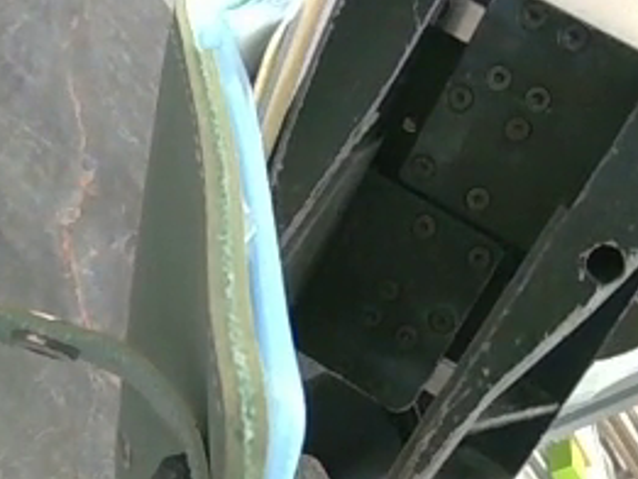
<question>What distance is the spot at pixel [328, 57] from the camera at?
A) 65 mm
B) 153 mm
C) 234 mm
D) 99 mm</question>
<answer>C</answer>
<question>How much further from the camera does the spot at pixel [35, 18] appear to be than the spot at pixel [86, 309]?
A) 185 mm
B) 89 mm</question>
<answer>B</answer>
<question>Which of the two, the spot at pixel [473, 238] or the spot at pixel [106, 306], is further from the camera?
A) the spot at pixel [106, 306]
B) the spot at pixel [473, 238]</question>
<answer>A</answer>
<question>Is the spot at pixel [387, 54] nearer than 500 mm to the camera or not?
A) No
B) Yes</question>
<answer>B</answer>
